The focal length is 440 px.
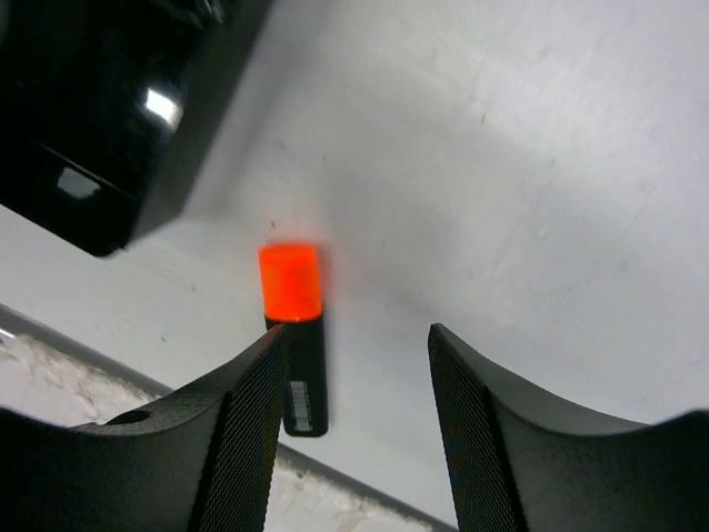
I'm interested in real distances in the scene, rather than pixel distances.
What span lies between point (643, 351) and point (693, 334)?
0.023m

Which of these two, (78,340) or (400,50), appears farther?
(78,340)

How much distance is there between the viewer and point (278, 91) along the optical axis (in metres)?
0.181

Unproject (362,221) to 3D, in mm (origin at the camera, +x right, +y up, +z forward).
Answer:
(4, 20, 197)

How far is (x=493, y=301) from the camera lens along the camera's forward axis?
204 mm

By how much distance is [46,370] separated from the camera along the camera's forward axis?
0.780ft

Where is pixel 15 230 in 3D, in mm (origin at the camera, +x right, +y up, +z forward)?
(-167, 17, 216)

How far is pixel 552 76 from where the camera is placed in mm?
168

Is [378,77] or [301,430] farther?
[301,430]

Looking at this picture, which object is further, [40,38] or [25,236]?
[25,236]

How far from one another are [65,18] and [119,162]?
0.188ft

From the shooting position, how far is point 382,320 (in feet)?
0.699

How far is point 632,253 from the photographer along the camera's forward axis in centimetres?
18.9

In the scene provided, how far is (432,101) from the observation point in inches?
6.92

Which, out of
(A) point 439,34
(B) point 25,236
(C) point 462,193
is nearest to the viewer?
(A) point 439,34

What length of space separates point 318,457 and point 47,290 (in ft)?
0.557

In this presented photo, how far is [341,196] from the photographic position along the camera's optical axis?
0.193 metres

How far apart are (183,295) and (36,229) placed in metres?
0.078

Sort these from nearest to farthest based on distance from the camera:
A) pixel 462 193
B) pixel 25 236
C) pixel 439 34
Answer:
pixel 439 34 → pixel 462 193 → pixel 25 236

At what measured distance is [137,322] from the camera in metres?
0.228

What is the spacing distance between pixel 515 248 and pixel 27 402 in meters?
0.277

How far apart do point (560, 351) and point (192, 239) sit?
18.5 cm

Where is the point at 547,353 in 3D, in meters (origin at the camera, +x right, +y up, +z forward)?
(0.094, -0.043, 0.211)
